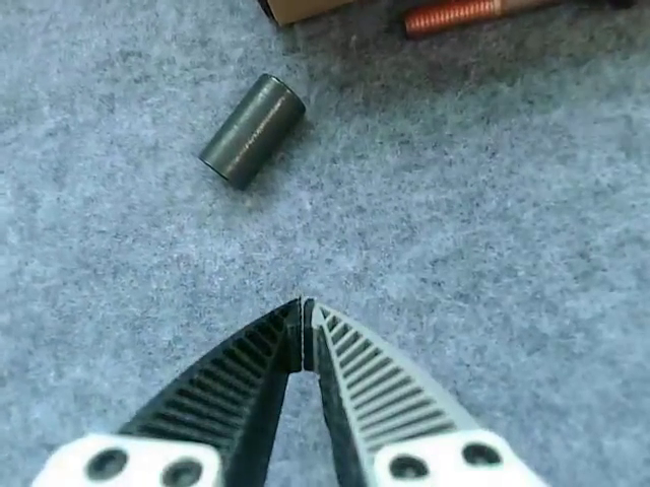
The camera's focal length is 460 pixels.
How much does the loose dark sleeve at (251, 131) measure along its longest side?
Options: 33mm | 23mm | 12mm | 17mm
=> 33mm
depth from camera for the loose dark sleeve at (251, 131)
Options: 76mm | 139mm | 42mm | 251mm
=> 139mm
will need to grip the loose dark sleeve at (251, 131), how wide is it
=> 17mm
